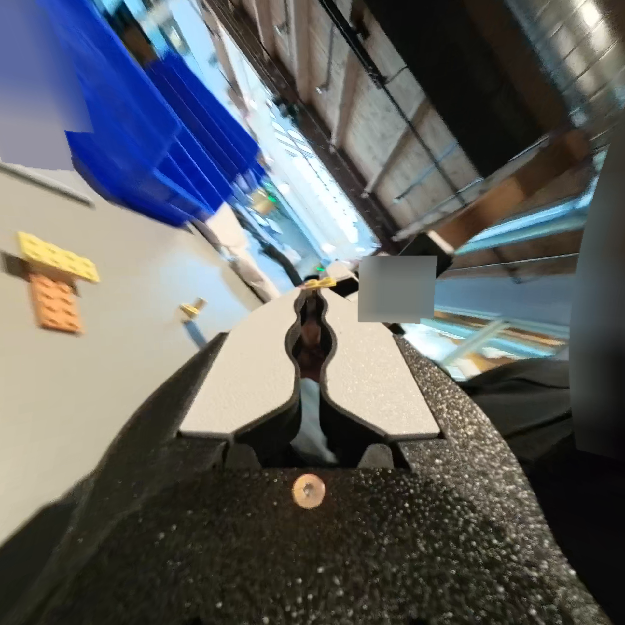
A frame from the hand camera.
I'd like the distance from the camera to point (470, 308). (in cm) Tell me briefly. Answer: Around 349 cm.
Say the depth of point (420, 152). (in cm) Tell me briefly. Answer: Point (420, 152) sits about 386 cm away.
If you measured straight from point (395, 119) to point (277, 300) with a ruler, what would you get (cm)? Tell me briefly. Answer: Looks like 480 cm.
Depth comparison between point (561, 539) and point (391, 58): which is farther? Tell me briefly. Answer: Point (391, 58), it's more distant.
What is the distance between the camera and point (395, 119) (cm)? Tell me briefly. Answer: Depth: 381 cm.
Distance between point (391, 58) and point (470, 308) please
(in cm) Tell me briefly. Answer: Just about 318 cm.
Which lies at a shorter distance from the camera: point (190, 505) or point (277, 300)? Tell me briefly. Answer: Point (190, 505), by the look of it.
